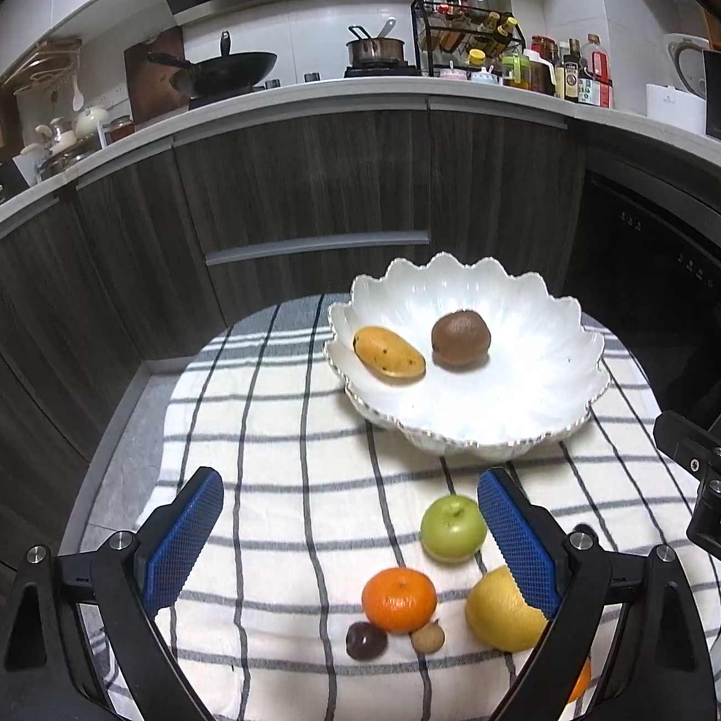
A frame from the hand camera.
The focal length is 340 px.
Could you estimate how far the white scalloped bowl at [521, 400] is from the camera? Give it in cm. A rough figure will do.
31
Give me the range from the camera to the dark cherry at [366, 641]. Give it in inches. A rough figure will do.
7
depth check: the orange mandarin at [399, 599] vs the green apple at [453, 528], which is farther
green apple
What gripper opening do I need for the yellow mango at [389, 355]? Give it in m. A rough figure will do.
0.05
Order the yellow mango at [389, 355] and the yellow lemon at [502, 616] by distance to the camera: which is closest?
yellow lemon
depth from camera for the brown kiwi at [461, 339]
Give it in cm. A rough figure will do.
33
